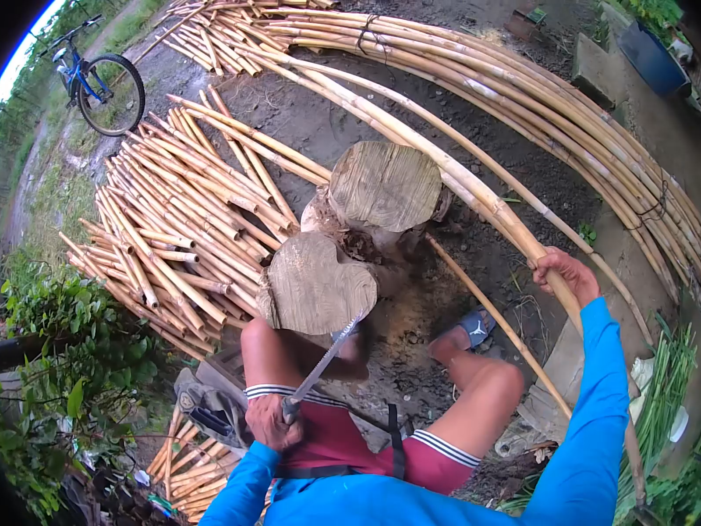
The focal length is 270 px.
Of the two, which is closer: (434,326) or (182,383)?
(182,383)

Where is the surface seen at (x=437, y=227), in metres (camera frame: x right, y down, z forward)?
(0.306, -0.127, 0.913)

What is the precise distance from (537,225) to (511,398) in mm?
792

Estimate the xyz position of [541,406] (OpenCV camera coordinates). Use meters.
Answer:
(0.672, 0.506, 0.671)

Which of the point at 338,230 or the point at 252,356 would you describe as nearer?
the point at 252,356

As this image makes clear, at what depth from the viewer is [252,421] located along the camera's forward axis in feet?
1.329

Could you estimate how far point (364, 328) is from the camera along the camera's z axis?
3.115ft

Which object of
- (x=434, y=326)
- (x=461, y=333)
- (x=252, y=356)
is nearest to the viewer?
(x=252, y=356)

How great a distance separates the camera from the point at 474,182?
1.568ft

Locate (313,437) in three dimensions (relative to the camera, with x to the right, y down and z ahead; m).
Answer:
(-0.073, 0.323, 0.421)

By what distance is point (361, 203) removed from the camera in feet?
1.675

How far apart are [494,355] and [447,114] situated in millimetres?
988

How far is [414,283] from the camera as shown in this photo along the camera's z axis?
0.939 meters

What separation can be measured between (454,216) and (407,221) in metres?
0.506

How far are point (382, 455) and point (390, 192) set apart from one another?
0.555 metres

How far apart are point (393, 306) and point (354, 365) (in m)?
0.262

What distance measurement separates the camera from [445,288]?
3.033 feet

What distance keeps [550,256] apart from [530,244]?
5.3cm

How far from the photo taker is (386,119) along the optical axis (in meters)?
0.603

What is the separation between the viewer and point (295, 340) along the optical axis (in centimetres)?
58.6

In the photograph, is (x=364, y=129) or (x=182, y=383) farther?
(x=364, y=129)

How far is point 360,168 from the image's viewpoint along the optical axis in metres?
0.517

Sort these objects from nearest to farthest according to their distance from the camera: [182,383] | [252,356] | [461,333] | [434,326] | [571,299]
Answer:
[571,299], [252,356], [182,383], [461,333], [434,326]
